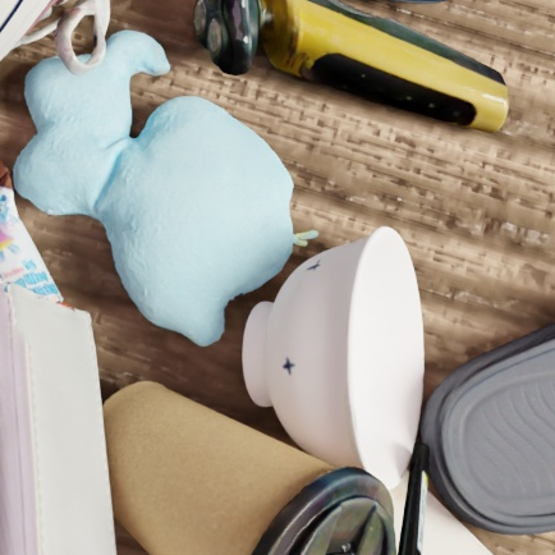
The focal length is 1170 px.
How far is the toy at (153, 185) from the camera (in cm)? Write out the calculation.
Edges: (34, 64), (260, 287)
True size ≈ 15.8 cm
Size in pixels = √((260 - 34)² + (287 - 64)²) = 317 px
Depth = focal length · true size / size in pixels = 1170 · 15.8 / 317 = 58.3 cm
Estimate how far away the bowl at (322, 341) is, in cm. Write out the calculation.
Edges: (387, 227), (389, 489)
True size ≈ 12.2 cm
Size in pixels = √((389 - 387)² + (489 - 227)²) = 262 px
Depth = focal length · true size / size in pixels = 1170 · 12.2 / 262 = 54.5 cm
